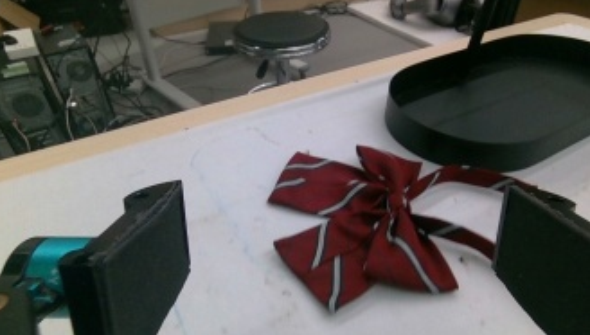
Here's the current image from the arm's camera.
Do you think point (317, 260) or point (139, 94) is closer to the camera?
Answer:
point (317, 260)
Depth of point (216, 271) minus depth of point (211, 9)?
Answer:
-1.59 m
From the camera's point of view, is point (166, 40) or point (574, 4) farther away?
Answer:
point (166, 40)
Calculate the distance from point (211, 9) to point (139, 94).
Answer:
0.51 m
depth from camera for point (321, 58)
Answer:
2.15 m
